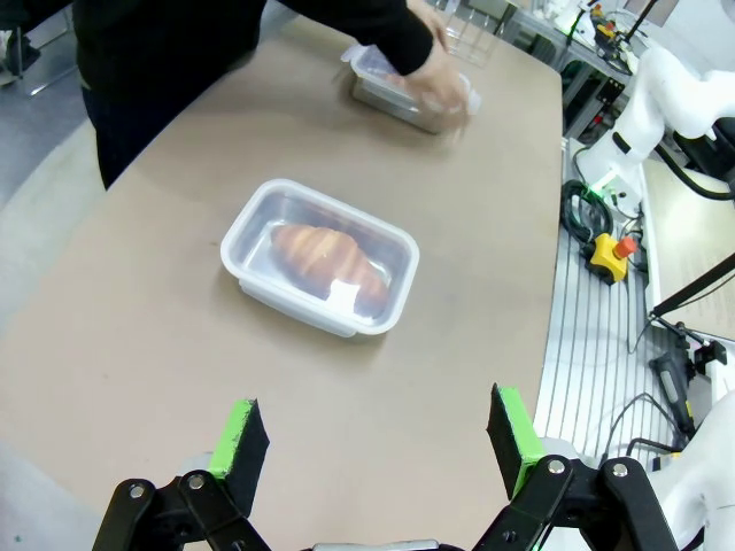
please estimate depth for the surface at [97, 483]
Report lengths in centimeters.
30.7 centimeters
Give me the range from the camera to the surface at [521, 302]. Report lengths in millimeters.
536 millimeters
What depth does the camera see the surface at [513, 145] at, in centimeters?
69.9 centimeters
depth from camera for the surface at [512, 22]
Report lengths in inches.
53.3 inches
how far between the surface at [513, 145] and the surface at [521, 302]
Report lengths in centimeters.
32.6 centimeters
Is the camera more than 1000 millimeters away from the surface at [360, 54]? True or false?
false
